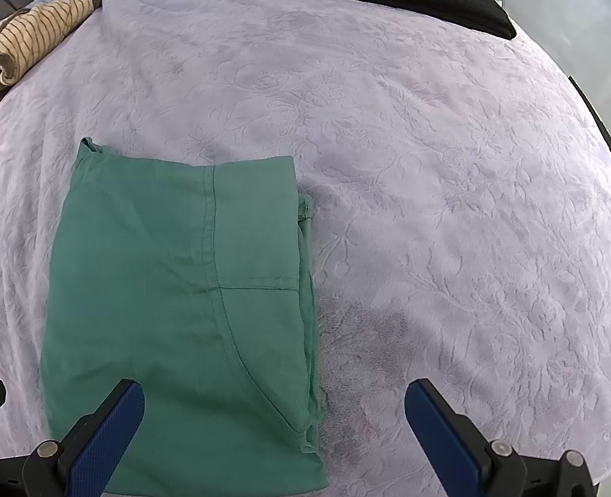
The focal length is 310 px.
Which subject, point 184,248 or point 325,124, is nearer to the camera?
point 184,248

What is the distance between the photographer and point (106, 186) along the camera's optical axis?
0.279 m

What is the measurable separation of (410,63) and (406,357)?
46.0cm

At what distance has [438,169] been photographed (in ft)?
1.164

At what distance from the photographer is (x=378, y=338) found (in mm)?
266

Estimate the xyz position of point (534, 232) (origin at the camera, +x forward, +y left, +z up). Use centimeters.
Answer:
(33.2, -30.5, 3.3)

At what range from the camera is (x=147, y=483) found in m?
0.172

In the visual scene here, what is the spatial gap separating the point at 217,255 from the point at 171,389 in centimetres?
11.7

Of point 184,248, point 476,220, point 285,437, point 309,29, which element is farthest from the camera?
point 309,29

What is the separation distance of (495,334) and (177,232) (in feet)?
1.085

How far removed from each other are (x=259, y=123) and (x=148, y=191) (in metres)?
0.162

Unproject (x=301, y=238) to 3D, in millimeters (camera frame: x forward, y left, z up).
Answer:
(266, 4, 8)

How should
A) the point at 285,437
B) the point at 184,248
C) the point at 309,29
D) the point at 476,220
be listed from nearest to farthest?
the point at 285,437, the point at 184,248, the point at 476,220, the point at 309,29

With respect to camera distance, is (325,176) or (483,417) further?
(325,176)

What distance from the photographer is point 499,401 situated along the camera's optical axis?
24.1 cm

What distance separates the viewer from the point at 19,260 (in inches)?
11.50

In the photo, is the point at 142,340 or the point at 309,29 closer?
the point at 142,340

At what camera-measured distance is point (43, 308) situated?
0.269 meters

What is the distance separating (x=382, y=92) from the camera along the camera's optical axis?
0.403 m

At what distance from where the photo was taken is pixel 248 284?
24.5 centimetres

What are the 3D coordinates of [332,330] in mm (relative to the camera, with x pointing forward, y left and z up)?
(266, -25, -71)

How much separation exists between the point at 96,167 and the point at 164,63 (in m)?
0.256
